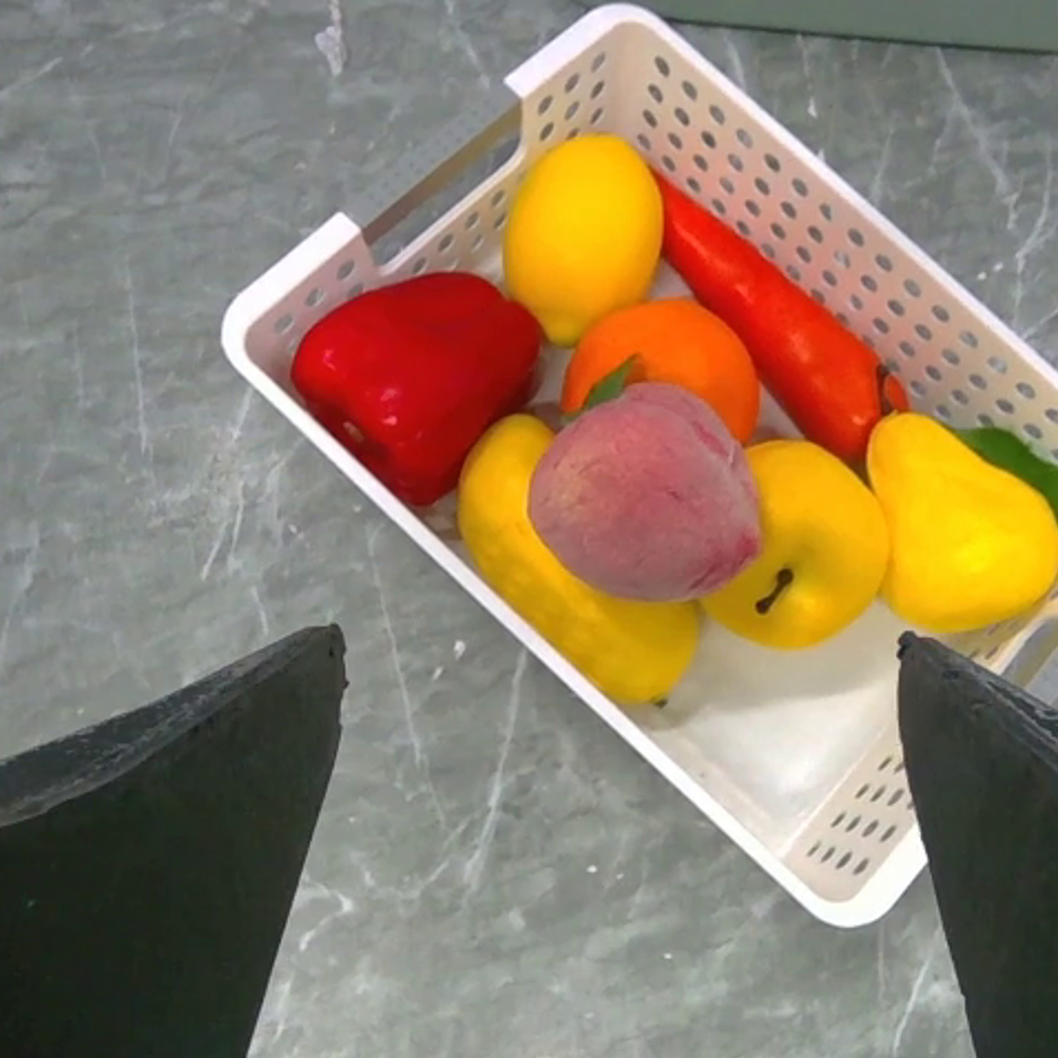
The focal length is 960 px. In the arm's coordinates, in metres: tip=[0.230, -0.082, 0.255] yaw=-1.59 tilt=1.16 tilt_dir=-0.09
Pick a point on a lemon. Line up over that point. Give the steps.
Lemon: pixel (585, 211)
Where the gripper would land: (544, 737)
Error right in the picture ≈ 0.004 m
Error up in the picture ≈ 0.196 m
Picture right, in the arm's axes = (cos(yaw), sin(yaw)) = (cos(-1.59), sin(-1.59)) = (-0.019, -1.000)
Picture up, in the arm's axes = (-sin(yaw), cos(yaw)) = (1.000, -0.019)
Move = error right × picture right + error up × picture up = 0.004 × (-0.019, -1.000) + 0.196 × (1.000, -0.019) = (0.196, -0.008) m
New position = tip + move = (0.230, -0.082) + (0.196, -0.008) = (0.426, -0.090) m
Distance to move = √(0.196² + (-0.008)²) = 0.196 m
Lined up to begin with (within 0.02 m)? 0.196 ≥ 0.02, so no
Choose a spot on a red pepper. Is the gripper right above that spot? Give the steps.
Red pepper: pixel (415, 359)
Where the gripper would land: (544, 737)
Error right in the picture ≈ -0.054 m
Error up in the picture ≈ 0.127 m
Picture right, in the arm's axes = (cos(yaw), sin(yaw)) = (cos(-1.59), sin(-1.59)) = (-0.019, -1.000)
Picture up, in the arm's axes = (-sin(yaw), cos(yaw)) = (1.000, -0.019)
Move = error right × picture right + error up × picture up = -0.054 × (-0.019, -1.000) + 0.127 × (1.000, -0.019) = (0.128, 0.052) m
New position = tip + move = (0.230, -0.082) + (0.128, 0.052) = (0.358, -0.030) m
Distance to move = √(0.128² + 0.052²) = 0.138 m
Lined up (within 0.02 m)? 0.138 ≥ 0.02, so no
